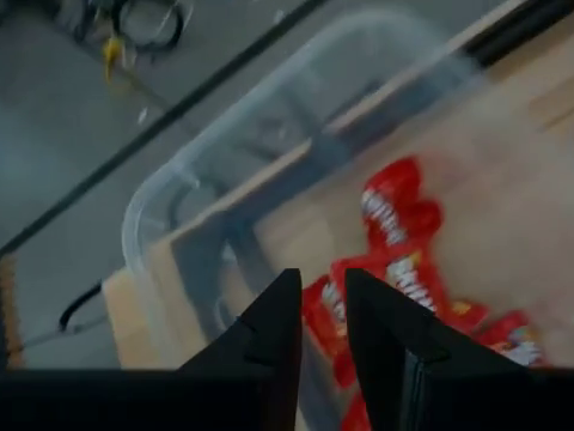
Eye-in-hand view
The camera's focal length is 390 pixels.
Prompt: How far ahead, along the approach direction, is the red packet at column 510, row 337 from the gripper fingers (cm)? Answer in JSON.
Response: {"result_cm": 10.7}

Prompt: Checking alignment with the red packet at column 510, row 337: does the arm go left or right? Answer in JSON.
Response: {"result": "right"}

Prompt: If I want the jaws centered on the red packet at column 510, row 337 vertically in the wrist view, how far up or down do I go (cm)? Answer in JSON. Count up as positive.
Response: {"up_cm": -9.8}

